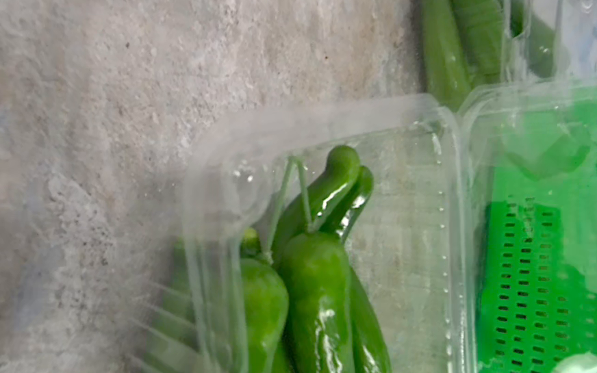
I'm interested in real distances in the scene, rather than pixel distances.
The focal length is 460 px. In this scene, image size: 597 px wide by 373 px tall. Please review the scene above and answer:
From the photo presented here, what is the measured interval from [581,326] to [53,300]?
32.6cm

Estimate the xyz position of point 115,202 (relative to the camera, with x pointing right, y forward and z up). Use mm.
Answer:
(-53, 125, -4)

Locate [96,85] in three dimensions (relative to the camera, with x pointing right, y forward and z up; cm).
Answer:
(-5.7, 11.9, 2.6)

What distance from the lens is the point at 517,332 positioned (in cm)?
35.3

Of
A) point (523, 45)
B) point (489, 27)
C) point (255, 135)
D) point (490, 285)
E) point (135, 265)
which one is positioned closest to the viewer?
point (135, 265)

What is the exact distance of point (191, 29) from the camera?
147mm

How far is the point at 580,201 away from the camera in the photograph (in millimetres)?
356

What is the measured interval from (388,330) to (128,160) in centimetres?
18.6

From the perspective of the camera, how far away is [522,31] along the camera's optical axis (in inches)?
11.34

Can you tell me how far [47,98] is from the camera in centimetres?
10.8

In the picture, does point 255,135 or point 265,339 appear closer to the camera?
point 265,339

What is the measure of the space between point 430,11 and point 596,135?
0.15 metres

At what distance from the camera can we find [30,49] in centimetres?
10.3

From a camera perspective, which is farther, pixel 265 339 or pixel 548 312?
pixel 548 312

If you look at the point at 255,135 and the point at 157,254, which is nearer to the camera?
the point at 157,254

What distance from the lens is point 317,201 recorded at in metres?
0.16

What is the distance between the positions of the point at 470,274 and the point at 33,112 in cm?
33.5

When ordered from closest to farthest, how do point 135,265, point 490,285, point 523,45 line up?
1. point 135,265
2. point 523,45
3. point 490,285

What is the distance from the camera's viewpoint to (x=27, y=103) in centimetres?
10.3

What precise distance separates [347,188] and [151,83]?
0.239ft

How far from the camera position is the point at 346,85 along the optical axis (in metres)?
0.23

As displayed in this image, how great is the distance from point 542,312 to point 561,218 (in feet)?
0.20

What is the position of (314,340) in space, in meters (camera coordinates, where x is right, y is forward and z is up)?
(0.003, 0.137, -0.041)
